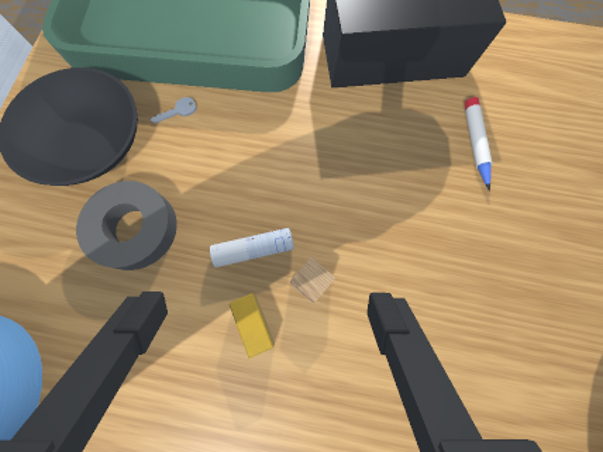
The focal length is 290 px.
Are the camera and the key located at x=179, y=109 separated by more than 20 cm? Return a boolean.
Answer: True
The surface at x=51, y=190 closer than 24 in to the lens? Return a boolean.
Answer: True
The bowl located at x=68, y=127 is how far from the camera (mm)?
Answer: 262
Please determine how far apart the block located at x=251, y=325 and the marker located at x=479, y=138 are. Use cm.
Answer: 25.4
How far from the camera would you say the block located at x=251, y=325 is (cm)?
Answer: 20.4
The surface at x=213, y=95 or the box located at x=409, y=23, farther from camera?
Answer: surface at x=213, y=95
